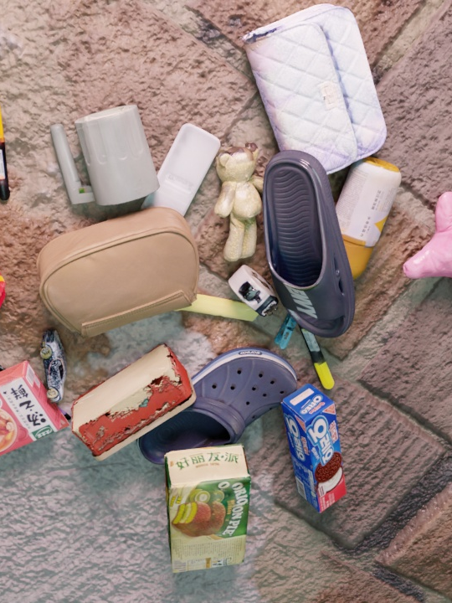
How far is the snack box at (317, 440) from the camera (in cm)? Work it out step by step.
Endpoints: (303, 385), (326, 509)
Real size ≈ 18.3 cm
Size in the image = √((326 − 303)² + (509 − 385)²) = 126 px
Focal length ≈ 770 px
Distance from the camera = focal length × real size / size in the image = 770 × 18.3 / 126 = 111.8 cm
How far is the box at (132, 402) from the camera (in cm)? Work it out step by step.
Endpoints: (78, 438), (184, 367)
Real size ≈ 17.7 cm
Size in the image = √((184 − 78)² + (438 − 367)²) = 128 px
Distance from the camera = focal length × real size / size in the image = 770 × 17.7 / 128 = 106.5 cm
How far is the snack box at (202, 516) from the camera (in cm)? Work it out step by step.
Endpoints: (208, 446), (208, 568)
Real size ≈ 17.8 cm
Size in the image = 568 − 446 = 122 px
Distance from the camera = focal length × real size / size in the image = 770 × 17.8 / 122 = 112.3 cm
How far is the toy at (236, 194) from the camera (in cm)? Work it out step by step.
Endpoints: (240, 147), (236, 261)
Real size ≈ 14.8 cm
Size in the image = √((240 − 236)² + (261 − 147)²) = 114 px
Distance from the camera = focal length × real size / size in the image = 770 × 14.8 / 114 = 100.0 cm
